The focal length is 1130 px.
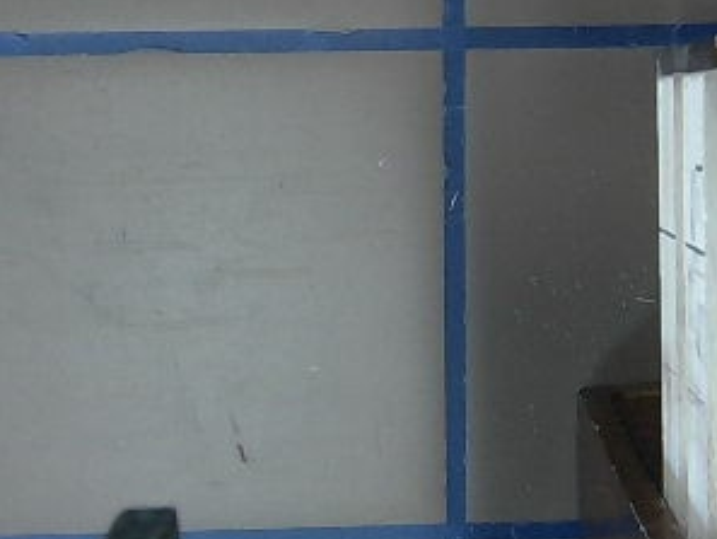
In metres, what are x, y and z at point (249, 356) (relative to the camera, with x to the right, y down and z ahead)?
(-0.050, 0.040, 0.532)

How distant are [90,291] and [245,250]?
0.07 meters

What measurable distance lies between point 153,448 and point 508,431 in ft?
0.55

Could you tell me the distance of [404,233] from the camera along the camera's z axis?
0.52 metres

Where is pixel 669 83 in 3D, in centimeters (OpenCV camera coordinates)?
(10.5, -6.2, 37.2)

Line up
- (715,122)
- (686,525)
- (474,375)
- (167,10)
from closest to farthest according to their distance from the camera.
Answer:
(715,122) → (686,525) → (167,10) → (474,375)

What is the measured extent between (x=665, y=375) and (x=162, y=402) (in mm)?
243

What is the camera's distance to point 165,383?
0.54 metres

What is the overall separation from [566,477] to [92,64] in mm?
290

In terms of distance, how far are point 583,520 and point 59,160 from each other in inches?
11.50

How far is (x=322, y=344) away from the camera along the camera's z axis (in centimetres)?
53.0

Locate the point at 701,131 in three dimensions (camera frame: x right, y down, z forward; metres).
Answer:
(0.105, -0.042, 0.339)

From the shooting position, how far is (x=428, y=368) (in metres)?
0.53

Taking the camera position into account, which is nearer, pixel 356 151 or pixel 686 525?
pixel 686 525

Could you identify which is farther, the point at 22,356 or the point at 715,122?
the point at 22,356

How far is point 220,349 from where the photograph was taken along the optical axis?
53.2cm

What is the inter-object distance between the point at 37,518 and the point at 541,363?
0.25 meters

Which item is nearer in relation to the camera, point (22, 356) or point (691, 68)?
point (691, 68)

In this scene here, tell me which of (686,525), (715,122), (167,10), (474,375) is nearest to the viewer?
(715,122)

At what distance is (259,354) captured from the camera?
53.2cm

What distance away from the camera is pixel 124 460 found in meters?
0.55

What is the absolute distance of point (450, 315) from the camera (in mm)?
525

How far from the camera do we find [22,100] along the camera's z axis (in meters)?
0.51
